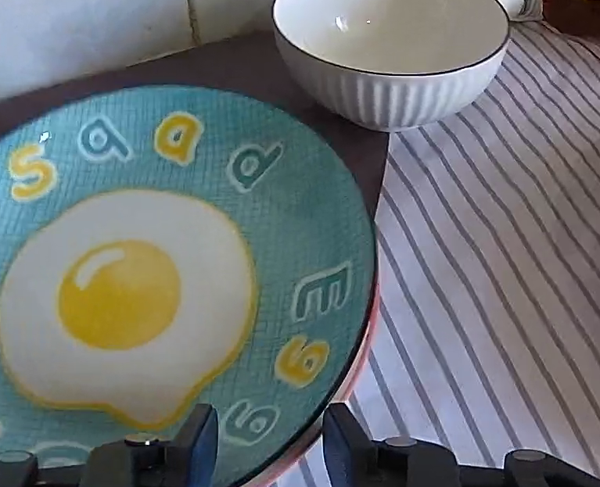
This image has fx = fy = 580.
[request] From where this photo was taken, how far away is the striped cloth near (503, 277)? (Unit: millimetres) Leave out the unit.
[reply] 241
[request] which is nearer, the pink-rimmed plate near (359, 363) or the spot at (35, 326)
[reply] pink-rimmed plate near (359, 363)
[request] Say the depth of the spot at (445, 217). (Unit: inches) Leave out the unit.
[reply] 10.4
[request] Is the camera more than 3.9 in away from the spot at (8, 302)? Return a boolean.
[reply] true
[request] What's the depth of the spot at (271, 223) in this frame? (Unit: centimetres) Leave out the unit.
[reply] 23.1
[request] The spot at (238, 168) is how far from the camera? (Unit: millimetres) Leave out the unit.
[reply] 248
